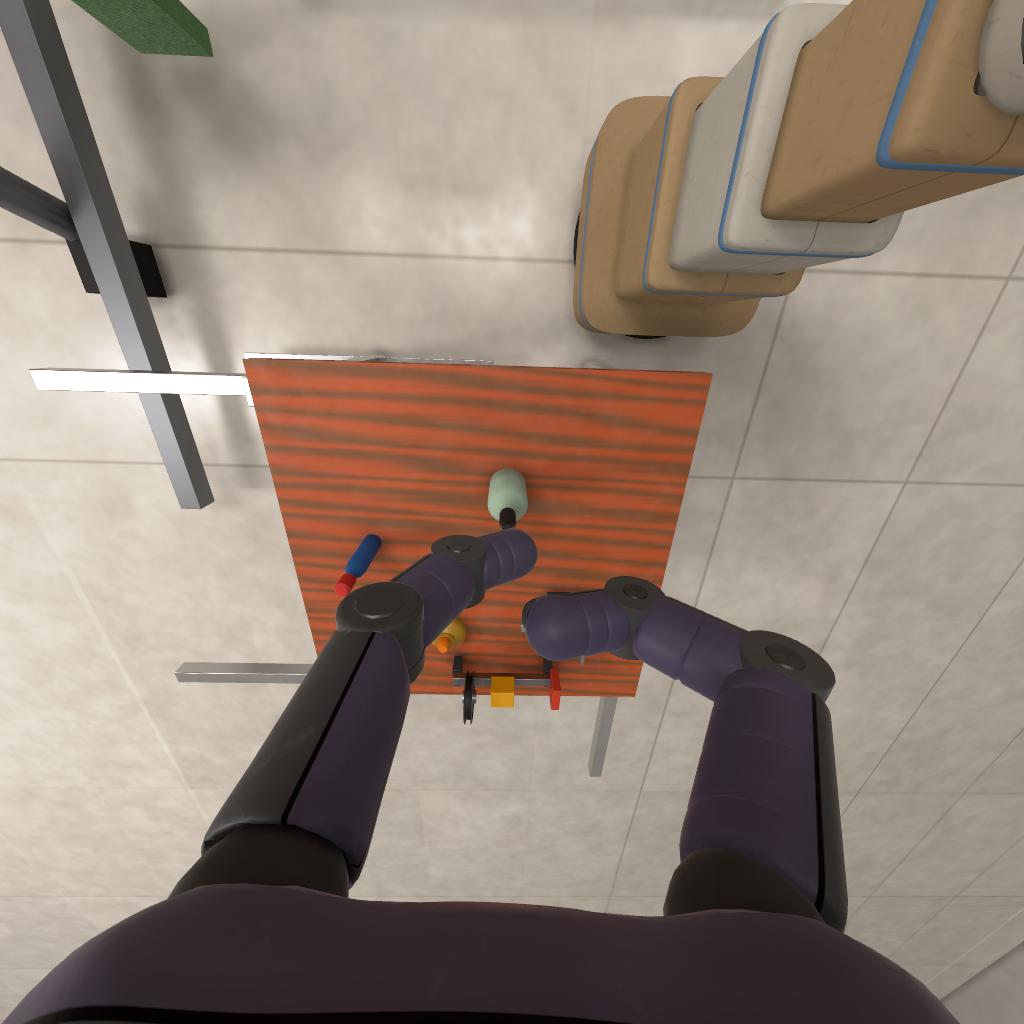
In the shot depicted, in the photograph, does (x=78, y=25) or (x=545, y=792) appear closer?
(x=78, y=25)

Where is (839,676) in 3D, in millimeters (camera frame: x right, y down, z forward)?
(1708, 858, 1982)

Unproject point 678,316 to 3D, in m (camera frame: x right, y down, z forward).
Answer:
(0.474, -0.556, 1.081)

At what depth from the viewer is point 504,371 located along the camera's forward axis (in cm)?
63.4

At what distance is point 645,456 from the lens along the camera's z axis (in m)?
0.700

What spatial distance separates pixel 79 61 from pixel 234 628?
1.918 meters

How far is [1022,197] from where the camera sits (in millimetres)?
1133

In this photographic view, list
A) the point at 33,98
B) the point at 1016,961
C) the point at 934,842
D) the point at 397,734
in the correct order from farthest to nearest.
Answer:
the point at 1016,961
the point at 934,842
the point at 33,98
the point at 397,734

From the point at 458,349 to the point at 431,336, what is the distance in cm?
9.7

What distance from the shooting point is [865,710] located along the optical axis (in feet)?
6.879

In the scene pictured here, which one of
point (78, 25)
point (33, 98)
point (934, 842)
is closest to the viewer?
point (33, 98)

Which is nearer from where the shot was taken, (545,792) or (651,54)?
(651,54)

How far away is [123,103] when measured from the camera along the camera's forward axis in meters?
1.026

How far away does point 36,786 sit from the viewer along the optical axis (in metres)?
2.311

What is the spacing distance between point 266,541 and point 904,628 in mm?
2987

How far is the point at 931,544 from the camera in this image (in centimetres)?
164.5

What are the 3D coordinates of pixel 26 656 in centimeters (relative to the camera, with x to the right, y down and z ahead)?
(-238.2, 70.9, 186.4)

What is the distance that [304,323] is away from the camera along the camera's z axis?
125.6 centimetres

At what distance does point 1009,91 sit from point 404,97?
1.257 meters

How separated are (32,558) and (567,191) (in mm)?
2545

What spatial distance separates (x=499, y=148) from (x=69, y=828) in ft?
14.709

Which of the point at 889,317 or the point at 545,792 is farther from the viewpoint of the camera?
the point at 545,792

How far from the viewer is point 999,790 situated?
2436mm
